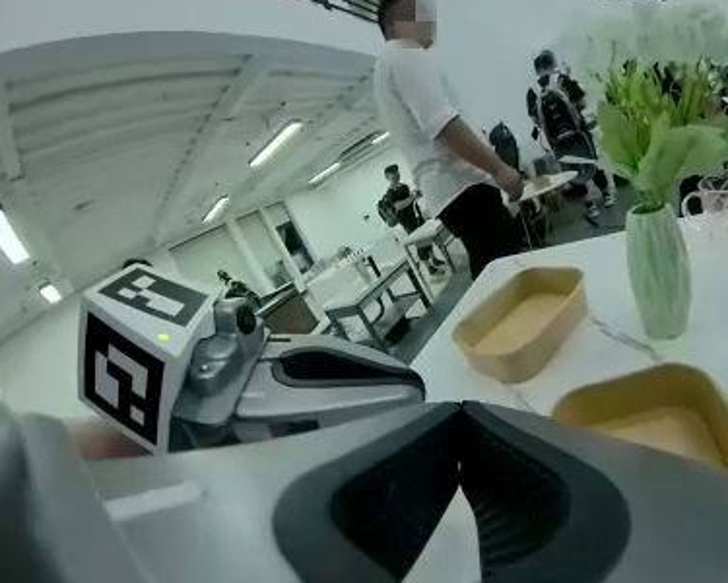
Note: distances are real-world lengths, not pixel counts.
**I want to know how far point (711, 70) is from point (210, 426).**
roughly 322 millimeters

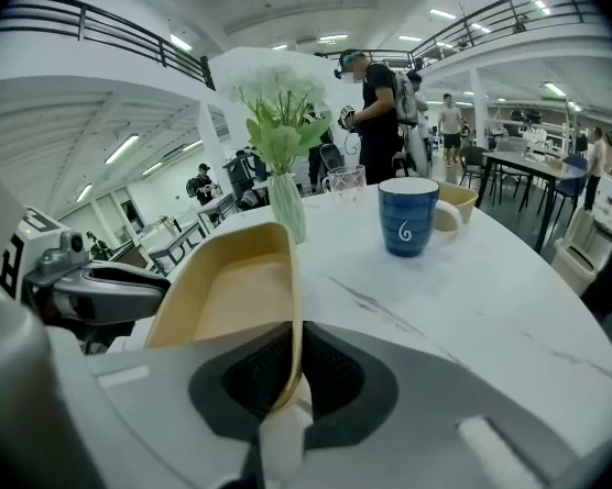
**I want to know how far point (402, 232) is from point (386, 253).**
roughly 52 millimeters

